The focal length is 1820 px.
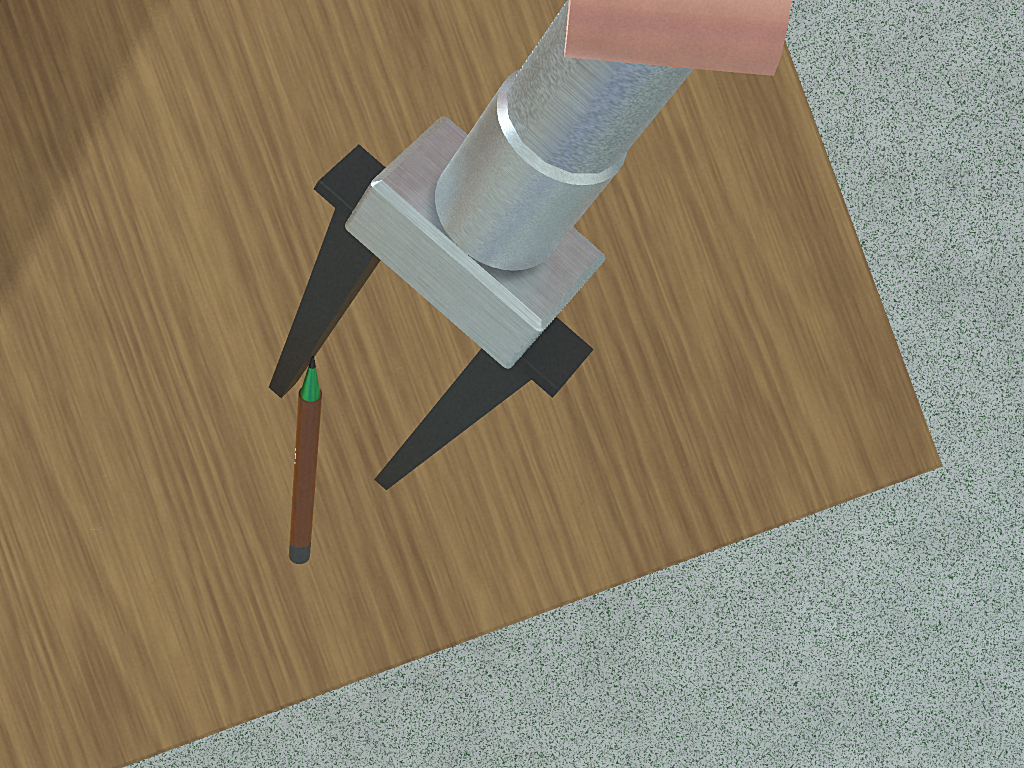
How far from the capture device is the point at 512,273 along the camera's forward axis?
58.6cm

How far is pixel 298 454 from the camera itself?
737 millimetres

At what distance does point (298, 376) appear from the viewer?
0.712 meters

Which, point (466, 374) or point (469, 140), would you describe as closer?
point (469, 140)

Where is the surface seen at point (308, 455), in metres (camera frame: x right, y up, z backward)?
(-0.082, -0.029, -0.736)

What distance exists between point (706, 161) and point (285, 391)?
0.259 metres

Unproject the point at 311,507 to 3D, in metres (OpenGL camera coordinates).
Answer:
(-0.084, -0.052, -0.765)

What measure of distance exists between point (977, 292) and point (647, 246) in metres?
0.915

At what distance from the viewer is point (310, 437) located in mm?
727

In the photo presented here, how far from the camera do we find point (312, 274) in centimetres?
65.2

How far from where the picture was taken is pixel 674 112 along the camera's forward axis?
0.863 m

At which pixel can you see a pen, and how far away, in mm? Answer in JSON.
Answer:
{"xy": [305, 466], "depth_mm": 741}

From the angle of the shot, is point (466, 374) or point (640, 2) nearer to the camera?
point (640, 2)

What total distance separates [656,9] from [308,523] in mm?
359

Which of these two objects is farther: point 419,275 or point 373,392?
point 373,392

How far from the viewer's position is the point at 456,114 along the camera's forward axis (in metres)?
0.863

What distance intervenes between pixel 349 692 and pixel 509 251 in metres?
1.177

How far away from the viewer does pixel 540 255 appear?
58.0cm
